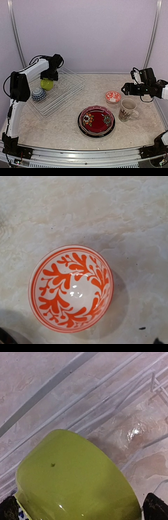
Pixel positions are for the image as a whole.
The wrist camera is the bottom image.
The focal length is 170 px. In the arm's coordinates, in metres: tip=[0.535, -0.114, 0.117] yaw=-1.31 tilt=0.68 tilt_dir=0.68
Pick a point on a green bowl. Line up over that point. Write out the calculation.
Green bowl: at (78, 487)
Spot straight below the gripper: (80, 504)
Offset right in the picture ~ 0.004 m
Offset up in the picture ~ 0.015 m
Picture right, in the arm's axes = (cos(yaw), sin(yaw)) = (cos(-1.31), sin(-1.31)) = (0.258, -0.966)
Picture up, in the arm's axes = (-sin(yaw), cos(yaw)) = (0.966, 0.258)
Move = offset right * picture right + offset up * picture up = 0.004 * (0.258, -0.966) + 0.015 * (0.966, 0.258) = (0.016, 0.000) m
Target = tip + move = (0.535, -0.114) + (0.016, 0.000) = (0.551, -0.114) m
Distance to move = sqrt(0.016**2 + 0.000**2) = 0.016 m
Lined up before the move (within 0.02 m)? 0.016 < 0.02, so yes
